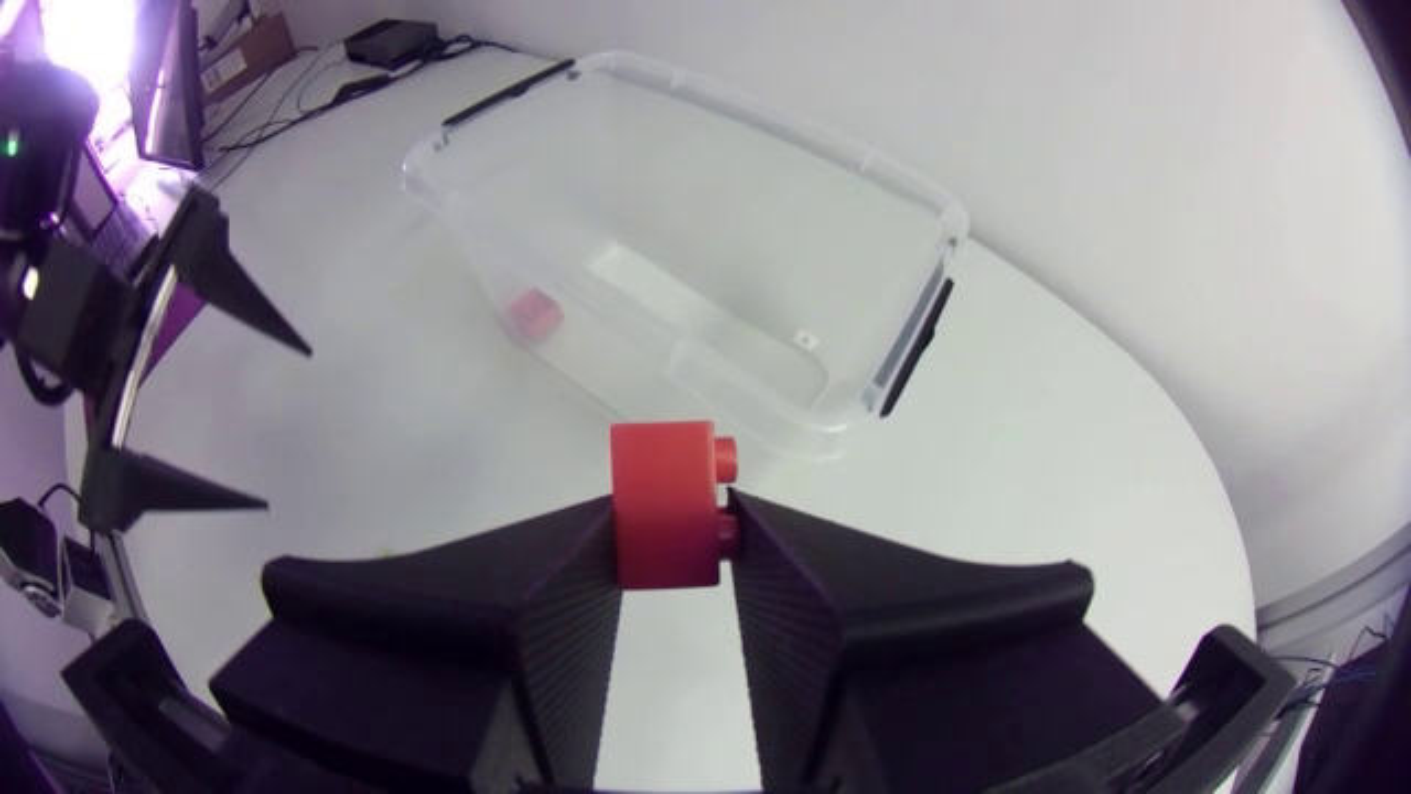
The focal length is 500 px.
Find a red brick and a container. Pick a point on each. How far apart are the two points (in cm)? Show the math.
Red brick: pixel (669, 506), depth ≈ 9.5 cm
Container: pixel (686, 243), depth ≈ 39.6 cm
Difference across the image ≈ 12.9 cm
Depth difference = 39.6 − 9.5 = 30.1 cm
Distance = √(difference across the image² + depth difference²) = √(12.9² + 30.1²) = 32.7 cm
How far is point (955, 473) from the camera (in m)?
0.34
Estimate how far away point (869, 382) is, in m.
0.18
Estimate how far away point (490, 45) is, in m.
0.72
